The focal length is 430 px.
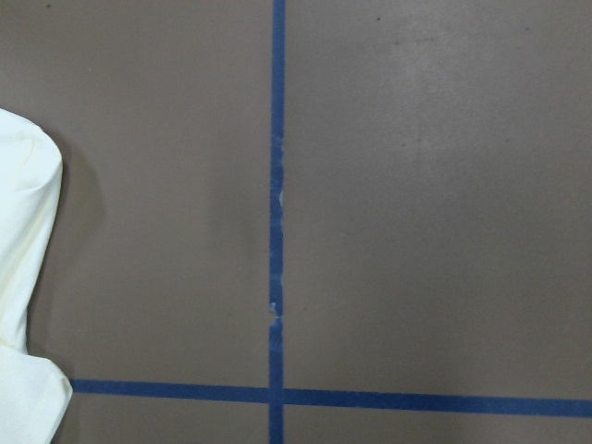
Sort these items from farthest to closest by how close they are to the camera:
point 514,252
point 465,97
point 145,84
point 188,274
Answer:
point 145,84, point 188,274, point 465,97, point 514,252

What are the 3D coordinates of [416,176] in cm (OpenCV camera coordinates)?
(8.1, -3.0, 29.0)

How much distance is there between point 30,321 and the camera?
0.336 m

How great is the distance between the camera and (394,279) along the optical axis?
28.2 centimetres

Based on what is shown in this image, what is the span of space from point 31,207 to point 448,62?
0.327 metres

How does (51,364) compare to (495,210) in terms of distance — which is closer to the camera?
(495,210)

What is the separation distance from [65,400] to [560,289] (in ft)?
1.142

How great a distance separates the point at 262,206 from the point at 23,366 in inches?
8.67

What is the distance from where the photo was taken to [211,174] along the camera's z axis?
32.3 cm

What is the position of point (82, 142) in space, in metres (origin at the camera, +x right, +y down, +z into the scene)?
(-0.177, -0.064, 0.354)

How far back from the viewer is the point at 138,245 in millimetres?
327

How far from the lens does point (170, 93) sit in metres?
0.343

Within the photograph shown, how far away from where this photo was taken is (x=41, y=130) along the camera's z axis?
1.168 feet

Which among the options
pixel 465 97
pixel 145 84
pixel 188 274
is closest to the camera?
pixel 465 97

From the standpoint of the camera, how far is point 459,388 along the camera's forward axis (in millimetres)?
264

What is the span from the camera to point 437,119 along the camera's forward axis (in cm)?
29.3

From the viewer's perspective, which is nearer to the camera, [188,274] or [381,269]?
[381,269]

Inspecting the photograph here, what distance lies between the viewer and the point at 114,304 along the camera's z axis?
0.323 metres

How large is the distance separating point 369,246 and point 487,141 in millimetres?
104

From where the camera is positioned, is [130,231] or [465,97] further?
[130,231]

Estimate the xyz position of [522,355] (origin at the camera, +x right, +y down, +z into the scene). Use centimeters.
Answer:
(13.7, 8.2, 25.9)

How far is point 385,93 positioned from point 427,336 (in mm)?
168

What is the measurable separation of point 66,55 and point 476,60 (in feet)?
1.103
